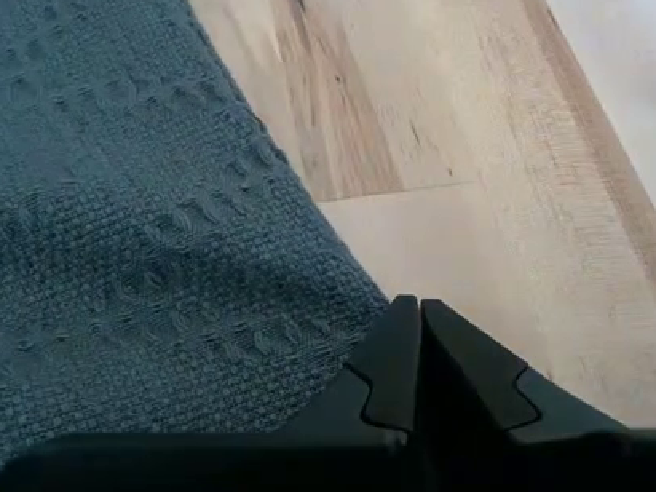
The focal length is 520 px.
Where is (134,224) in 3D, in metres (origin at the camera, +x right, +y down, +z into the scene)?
(-0.039, -0.004, 0.109)

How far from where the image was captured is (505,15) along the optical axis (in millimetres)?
143

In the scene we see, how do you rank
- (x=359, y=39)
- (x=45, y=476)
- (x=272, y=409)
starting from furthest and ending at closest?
(x=359, y=39), (x=272, y=409), (x=45, y=476)

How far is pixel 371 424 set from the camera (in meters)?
0.059

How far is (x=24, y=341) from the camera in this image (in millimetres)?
103

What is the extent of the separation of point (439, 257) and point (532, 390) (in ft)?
0.162

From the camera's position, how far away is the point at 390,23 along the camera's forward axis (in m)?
0.138

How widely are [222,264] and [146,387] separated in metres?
0.027

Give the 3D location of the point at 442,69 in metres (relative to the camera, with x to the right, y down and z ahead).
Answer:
(0.030, -0.046, 0.134)

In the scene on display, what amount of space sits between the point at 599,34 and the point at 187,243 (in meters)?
0.127

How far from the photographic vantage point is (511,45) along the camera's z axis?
0.138 meters

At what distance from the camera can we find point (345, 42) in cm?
13.5

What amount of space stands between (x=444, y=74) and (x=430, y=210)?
4.1 centimetres

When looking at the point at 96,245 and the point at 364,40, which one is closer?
the point at 96,245

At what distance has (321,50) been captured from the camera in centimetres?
13.4

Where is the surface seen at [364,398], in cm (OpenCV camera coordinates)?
(0.5, 1.9, 6.5)

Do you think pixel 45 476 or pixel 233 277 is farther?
pixel 233 277

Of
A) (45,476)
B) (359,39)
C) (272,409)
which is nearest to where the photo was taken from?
(45,476)

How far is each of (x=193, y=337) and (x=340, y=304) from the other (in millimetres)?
30

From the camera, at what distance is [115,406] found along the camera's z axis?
0.100m

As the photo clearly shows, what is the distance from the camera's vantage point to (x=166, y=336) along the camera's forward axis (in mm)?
105

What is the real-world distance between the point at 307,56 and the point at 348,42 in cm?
1.2

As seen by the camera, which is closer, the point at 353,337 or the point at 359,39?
the point at 353,337
